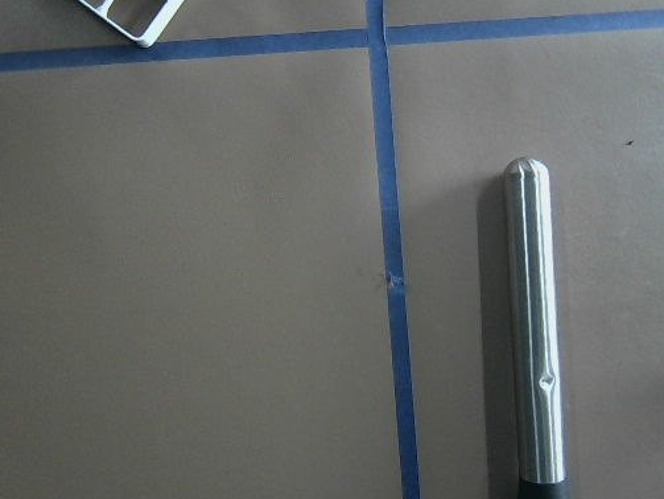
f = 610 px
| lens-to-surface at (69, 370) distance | 34.2 cm |
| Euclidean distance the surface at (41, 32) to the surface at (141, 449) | 23.1 cm |
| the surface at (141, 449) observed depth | 34.5 cm |
